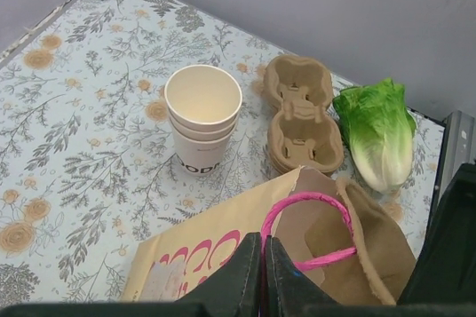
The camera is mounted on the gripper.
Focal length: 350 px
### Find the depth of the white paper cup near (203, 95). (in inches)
16.0in.

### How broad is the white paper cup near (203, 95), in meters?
0.087m.

